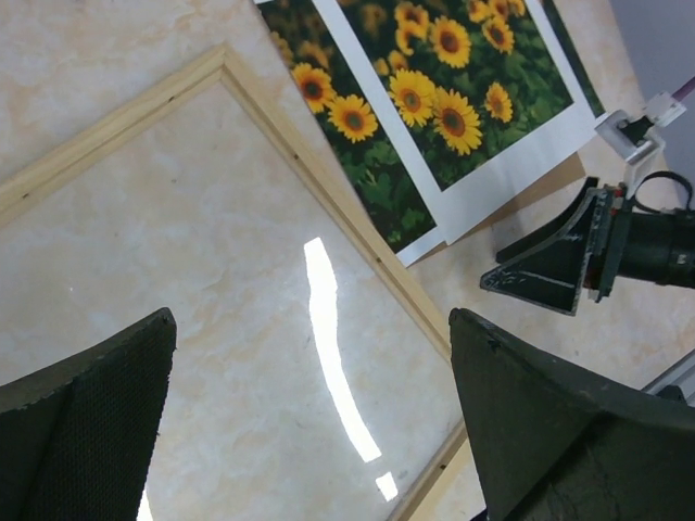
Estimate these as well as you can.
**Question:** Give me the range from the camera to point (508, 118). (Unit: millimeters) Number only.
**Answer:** 553

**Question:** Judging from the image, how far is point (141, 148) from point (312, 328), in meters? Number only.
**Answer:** 0.208

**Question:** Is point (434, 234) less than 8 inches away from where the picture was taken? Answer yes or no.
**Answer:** no

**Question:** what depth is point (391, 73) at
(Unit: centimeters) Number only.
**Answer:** 48.5

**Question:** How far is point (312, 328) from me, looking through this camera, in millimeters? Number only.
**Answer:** 415

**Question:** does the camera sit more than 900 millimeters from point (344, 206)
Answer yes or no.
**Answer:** no

